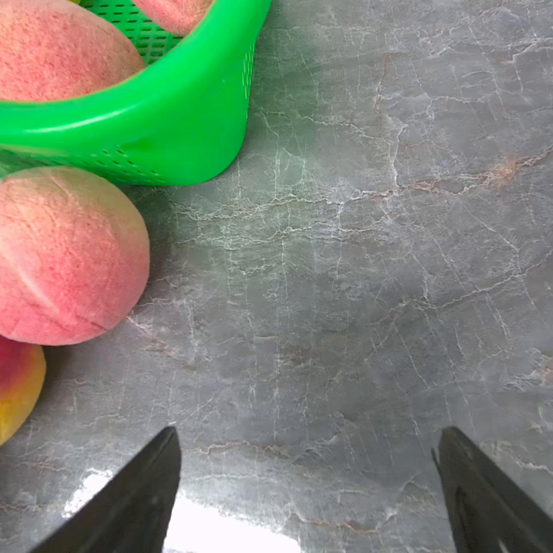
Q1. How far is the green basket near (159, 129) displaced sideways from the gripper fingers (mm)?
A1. Left: 47 millimeters

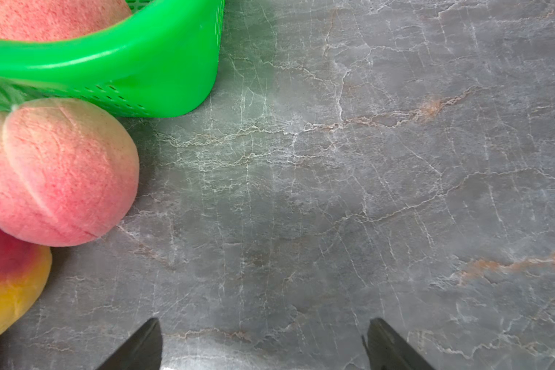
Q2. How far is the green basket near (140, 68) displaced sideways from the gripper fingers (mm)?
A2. Left: 44 millimeters

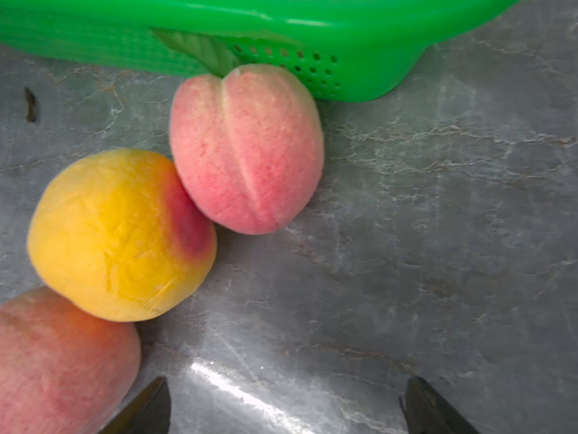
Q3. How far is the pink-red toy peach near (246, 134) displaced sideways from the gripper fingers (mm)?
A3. Left: 16 millimeters

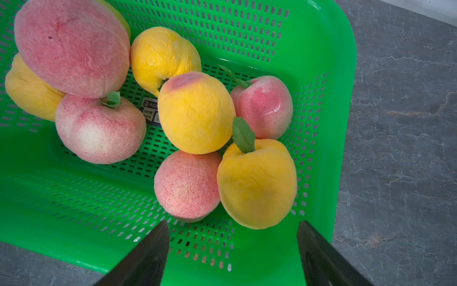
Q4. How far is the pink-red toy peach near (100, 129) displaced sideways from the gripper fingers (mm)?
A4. Left: 125 millimeters

